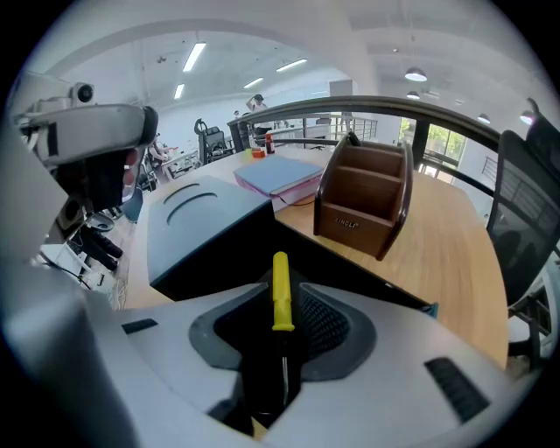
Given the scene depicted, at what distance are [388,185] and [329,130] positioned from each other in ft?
11.146

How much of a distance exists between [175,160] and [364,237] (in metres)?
3.463

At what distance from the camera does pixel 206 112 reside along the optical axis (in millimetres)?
4084

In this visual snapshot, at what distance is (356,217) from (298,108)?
0.814m

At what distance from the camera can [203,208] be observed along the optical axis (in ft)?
0.536

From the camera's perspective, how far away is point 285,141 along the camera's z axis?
2.829 ft

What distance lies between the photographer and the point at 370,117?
390.2cm

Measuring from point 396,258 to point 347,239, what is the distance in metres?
0.079

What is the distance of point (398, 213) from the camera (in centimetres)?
11.1

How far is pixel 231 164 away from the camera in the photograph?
634mm

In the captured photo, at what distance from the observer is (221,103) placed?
4.027m

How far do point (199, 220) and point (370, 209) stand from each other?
0.726 ft

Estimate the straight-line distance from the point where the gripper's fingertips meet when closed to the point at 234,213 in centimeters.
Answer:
8.4

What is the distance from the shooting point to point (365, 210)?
0.166m

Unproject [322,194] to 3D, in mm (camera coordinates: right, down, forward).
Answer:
(49, -31, 157)

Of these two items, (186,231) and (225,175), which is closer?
(186,231)

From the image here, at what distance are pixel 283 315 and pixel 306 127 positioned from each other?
2.530 meters

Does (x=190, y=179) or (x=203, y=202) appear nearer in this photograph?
(x=203, y=202)

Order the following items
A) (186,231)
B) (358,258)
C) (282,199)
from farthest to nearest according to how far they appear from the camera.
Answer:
(282,199) → (358,258) → (186,231)

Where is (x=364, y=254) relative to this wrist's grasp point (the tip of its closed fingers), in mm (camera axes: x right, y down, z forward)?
(119, -6, 53)

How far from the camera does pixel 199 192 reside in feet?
0.682

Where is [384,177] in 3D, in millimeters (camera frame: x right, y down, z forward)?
(126, -52, 135)

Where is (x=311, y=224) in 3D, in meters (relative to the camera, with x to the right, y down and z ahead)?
(0.048, 0.008, 0.218)

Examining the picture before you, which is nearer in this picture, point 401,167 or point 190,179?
point 401,167

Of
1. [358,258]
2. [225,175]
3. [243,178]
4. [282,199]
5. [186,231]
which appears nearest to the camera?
[186,231]

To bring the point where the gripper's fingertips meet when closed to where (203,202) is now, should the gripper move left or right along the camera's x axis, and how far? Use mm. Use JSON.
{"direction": "left", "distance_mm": 109}
